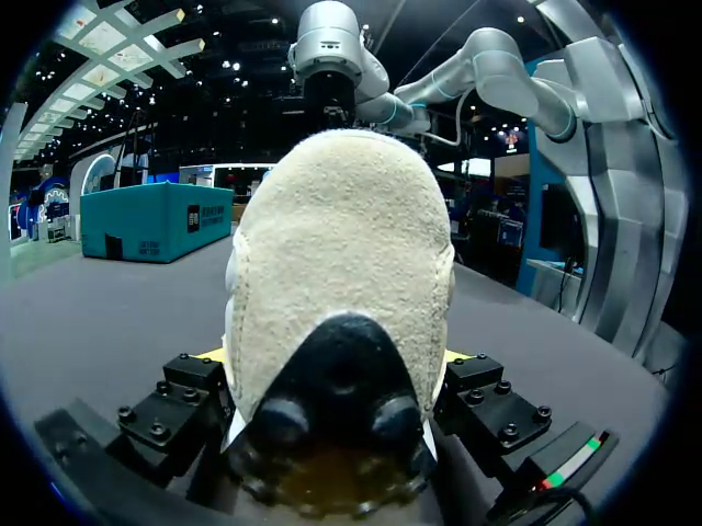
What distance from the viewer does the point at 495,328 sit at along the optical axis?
0.668 ft

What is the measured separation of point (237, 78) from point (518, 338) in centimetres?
487.4

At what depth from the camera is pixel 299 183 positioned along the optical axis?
57mm

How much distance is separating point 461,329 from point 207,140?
17.118 ft

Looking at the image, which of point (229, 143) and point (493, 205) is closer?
point (493, 205)

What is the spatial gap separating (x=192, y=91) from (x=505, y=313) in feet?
18.343

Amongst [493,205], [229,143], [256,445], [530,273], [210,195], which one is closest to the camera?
[256,445]

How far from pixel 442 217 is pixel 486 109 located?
3.732m

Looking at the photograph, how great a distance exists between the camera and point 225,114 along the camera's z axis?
3603 millimetres

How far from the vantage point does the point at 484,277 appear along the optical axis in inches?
15.72

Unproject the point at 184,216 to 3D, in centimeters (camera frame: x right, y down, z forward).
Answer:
(-30.4, -8.8, 36.5)

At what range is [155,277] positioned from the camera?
0.832 feet

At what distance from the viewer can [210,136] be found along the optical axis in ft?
12.063

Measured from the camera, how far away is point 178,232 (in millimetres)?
348

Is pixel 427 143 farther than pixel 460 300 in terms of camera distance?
Yes

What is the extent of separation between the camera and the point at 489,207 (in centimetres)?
292.1

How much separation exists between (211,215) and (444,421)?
1.929 ft

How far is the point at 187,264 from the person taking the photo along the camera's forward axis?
1.090 ft

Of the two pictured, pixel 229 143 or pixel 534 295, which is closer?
pixel 534 295

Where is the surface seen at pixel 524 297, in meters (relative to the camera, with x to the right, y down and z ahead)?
(0.302, 0.059, 0.296)

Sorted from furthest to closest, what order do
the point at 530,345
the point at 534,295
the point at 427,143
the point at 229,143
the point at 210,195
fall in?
the point at 229,143 → the point at 427,143 → the point at 534,295 → the point at 210,195 → the point at 530,345

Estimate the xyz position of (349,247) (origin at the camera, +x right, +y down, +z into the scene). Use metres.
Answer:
(0.001, -0.004, 0.055)

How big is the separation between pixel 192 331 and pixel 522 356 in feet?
0.943
